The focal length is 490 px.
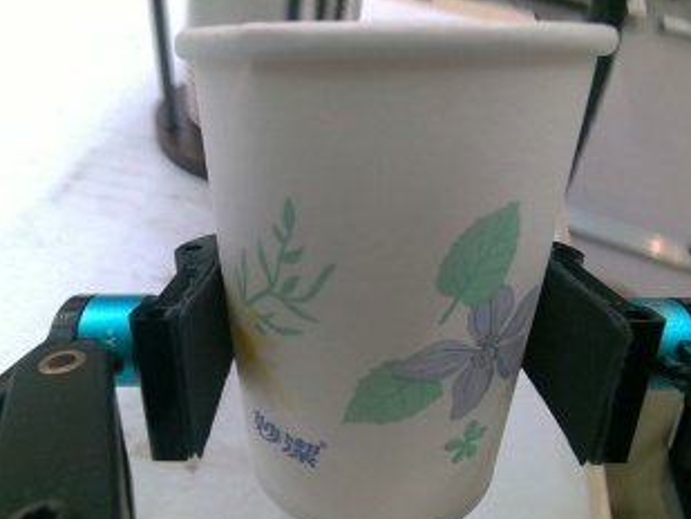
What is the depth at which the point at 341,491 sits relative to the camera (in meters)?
0.08

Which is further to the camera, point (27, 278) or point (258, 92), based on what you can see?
point (27, 278)

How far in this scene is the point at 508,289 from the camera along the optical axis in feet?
0.24

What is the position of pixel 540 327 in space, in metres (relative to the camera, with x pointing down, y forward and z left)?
(0.013, 0.091, -0.036)

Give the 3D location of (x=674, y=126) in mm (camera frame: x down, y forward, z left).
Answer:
(-454, 1689, -1122)

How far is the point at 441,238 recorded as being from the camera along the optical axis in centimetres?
6.4

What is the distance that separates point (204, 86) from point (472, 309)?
50 mm

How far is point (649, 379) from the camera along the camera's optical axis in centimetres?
7.3

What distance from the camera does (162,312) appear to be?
2.87 inches

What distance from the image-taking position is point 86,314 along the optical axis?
0.256 feet

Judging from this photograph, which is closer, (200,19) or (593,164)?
(200,19)

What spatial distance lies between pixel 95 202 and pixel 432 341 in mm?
226

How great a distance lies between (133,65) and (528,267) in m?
0.35

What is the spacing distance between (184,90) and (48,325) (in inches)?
6.42

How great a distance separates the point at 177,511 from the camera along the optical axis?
156 millimetres

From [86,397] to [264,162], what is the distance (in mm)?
37

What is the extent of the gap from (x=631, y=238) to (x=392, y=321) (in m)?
1.37

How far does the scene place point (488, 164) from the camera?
2.43 inches

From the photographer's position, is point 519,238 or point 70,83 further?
point 70,83

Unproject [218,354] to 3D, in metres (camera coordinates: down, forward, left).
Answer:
(0.017, 0.087, 0.023)

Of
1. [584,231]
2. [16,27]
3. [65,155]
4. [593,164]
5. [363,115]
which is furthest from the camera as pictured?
[593,164]

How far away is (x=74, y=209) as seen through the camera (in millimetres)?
239

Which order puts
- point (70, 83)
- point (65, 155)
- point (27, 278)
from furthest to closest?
point (70, 83) → point (65, 155) → point (27, 278)
